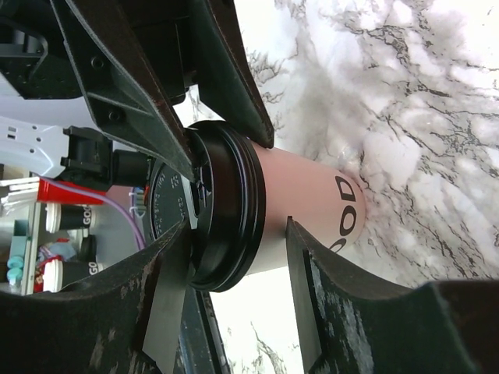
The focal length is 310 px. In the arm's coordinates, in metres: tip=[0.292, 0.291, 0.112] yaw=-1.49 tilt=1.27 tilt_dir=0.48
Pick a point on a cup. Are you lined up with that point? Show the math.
Cup: pixel (304, 195)
Going straight down, the gripper lands at: (342, 233)
Gap right in the picture ≈ 0.013 m (as if seen from straight overhead; perspective puts the point's pixel left of the landing spot)
Gap up in the picture ≈ 0.018 m
Picture right, in the arm's axes = (cos(yaw), sin(yaw)) = (cos(-1.49), sin(-1.49)) = (0.081, -0.997)
Picture up, in the arm's axes = (-sin(yaw), cos(yaw)) = (0.997, 0.081)
Move = gap right × picture right + gap up × picture up = 0.013 × (0.081, -0.997) + 0.018 × (0.997, 0.081) = (0.019, -0.012) m
New position = tip + move = (0.292, 0.291) + (0.019, -0.012) = (0.311, 0.279) m
Length of the move = √(0.019² + (-0.012)²) = 0.022 m
Lined up (within 0.02 m)? 0.022 ≥ 0.02, so no
